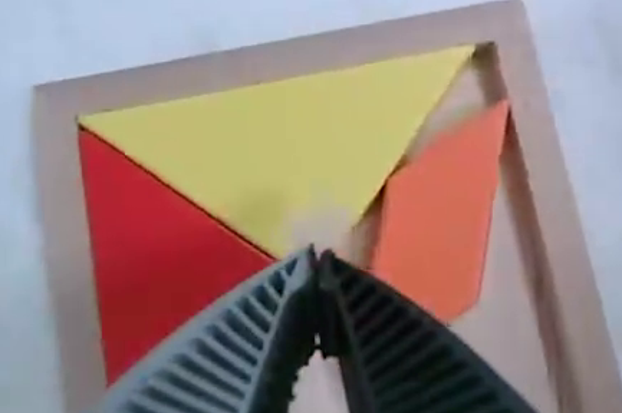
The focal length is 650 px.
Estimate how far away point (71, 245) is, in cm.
15.6
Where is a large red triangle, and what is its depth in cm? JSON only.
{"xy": [164, 258], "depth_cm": 15.0}
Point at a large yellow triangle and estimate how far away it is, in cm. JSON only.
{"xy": [266, 154], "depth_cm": 15.4}
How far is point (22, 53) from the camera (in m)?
0.165
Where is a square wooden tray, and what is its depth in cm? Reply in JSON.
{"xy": [535, 323], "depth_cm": 15.2}
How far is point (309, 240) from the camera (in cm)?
15.0
